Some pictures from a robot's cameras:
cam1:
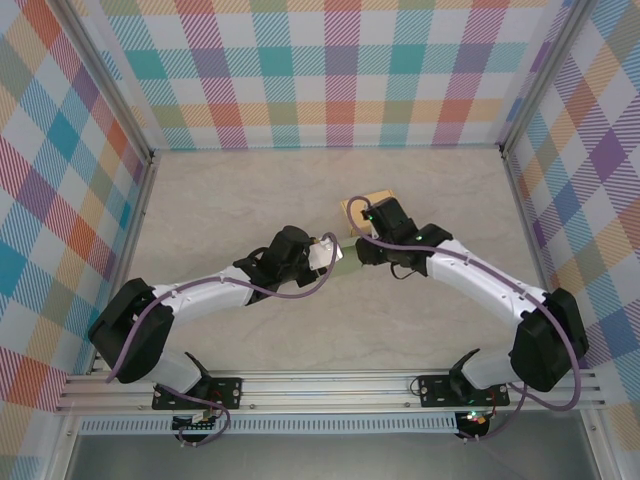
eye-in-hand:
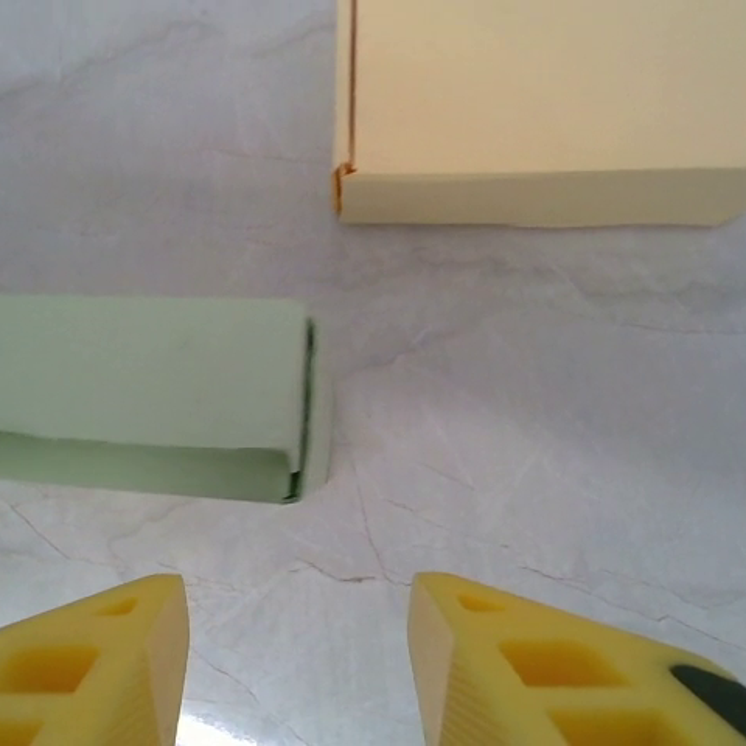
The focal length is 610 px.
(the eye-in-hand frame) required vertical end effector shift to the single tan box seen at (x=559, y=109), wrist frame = 6.3 centimetres up
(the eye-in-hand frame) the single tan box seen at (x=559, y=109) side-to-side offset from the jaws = 8.6 centimetres to the right
